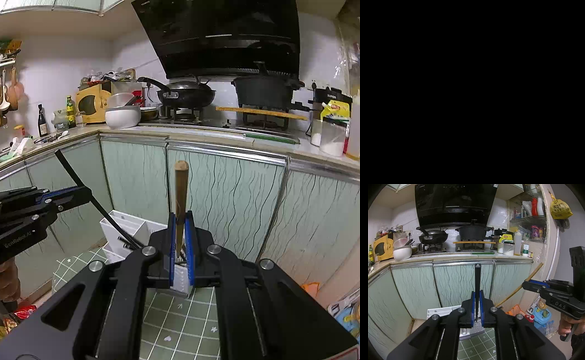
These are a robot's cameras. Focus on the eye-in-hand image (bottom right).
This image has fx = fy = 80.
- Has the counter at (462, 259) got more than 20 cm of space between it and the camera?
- yes
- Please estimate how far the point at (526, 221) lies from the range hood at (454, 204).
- About 84.2 cm, straight-line.
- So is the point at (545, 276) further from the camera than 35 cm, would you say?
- yes
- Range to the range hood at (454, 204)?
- Looks like 65.5 cm.
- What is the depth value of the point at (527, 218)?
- Approximately 68.4 cm.
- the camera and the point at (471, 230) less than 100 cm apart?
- yes
